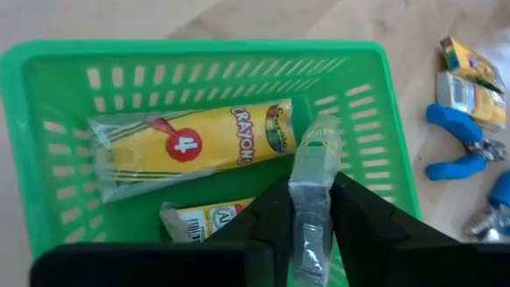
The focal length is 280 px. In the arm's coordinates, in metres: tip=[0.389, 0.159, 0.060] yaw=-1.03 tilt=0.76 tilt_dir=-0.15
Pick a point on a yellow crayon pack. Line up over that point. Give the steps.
Yellow crayon pack: at (313, 160)
Going straight down, the gripper lands at: (247, 184)
Error right in the image ≈ -0.009 m (measured parallel to the ground, though from here the point appears right of the landing spot)
Error up in the image ≈ 0.006 m
Image right, in the arm's axes = (cos(yaw), sin(yaw)) = (cos(-1.03), sin(-1.03)) = (0.515, -0.857)
Image up, in the arm's axes = (-sin(yaw), cos(yaw)) = (0.857, 0.515)
Move = error right × image right + error up × image up = -0.009 × (0.515, -0.857) + 0.006 × (0.857, 0.515) = (0.001, 0.011) m
Target = tip + move = (0.389, 0.159) + (0.001, 0.011) = (0.390, 0.170) m
Distance to move = √(0.001² + 0.011²) = 0.011 m
Lined up to begin with (within 0.02 m)? 0.011 < 0.02, so yes
